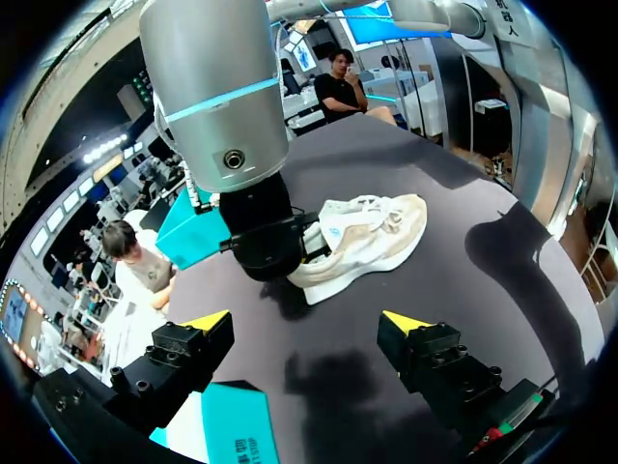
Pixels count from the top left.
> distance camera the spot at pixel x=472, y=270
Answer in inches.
~10.1 in
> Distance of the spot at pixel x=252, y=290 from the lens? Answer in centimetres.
~42.1 cm
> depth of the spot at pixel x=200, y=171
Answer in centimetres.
~13.6 cm
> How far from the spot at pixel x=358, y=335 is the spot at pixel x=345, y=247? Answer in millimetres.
~137 mm
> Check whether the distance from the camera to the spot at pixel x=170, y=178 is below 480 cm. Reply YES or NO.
YES
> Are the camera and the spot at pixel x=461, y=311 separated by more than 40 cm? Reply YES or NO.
NO
